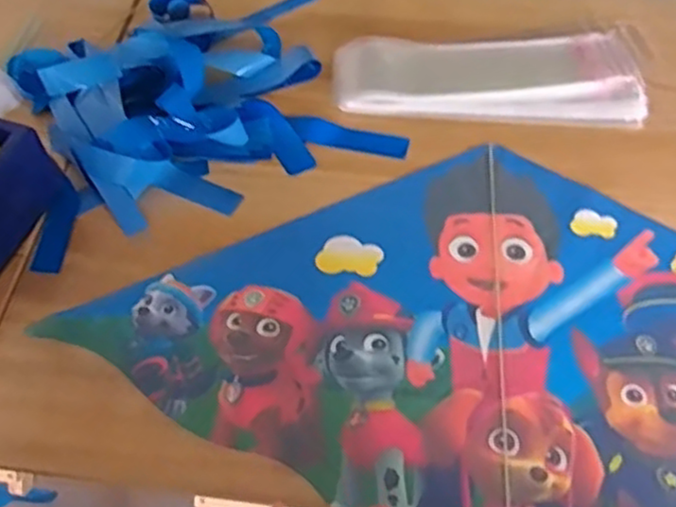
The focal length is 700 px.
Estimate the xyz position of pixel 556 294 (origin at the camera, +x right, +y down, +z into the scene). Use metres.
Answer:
(0.217, 0.042, 0.712)

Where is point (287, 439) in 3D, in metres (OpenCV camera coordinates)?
(-0.046, 0.170, 0.624)

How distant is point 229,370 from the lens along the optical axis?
65.8cm

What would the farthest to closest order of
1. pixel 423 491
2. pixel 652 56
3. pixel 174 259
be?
pixel 652 56
pixel 174 259
pixel 423 491

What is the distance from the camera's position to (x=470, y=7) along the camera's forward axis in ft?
3.306

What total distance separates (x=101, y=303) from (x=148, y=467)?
18.5 cm

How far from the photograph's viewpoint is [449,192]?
78.9cm

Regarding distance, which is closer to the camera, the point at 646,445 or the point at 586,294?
the point at 646,445

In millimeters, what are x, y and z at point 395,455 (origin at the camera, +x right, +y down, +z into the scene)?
(50, 178, 610)

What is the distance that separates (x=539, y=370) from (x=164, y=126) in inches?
19.03

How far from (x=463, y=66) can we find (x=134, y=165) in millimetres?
429

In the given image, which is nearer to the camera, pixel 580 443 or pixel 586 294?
pixel 580 443

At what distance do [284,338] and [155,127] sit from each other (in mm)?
295

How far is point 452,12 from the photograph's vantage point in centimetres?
100.6

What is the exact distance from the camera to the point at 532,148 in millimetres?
840

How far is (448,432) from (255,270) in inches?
10.14

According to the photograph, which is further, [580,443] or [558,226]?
[558,226]

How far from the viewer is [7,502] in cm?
105.1

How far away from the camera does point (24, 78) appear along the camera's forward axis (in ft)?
2.811

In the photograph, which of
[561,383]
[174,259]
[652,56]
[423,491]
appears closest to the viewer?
[423,491]

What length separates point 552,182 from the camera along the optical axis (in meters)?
0.799

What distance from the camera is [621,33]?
0.933 m

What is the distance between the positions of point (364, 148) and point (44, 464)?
48.3 centimetres
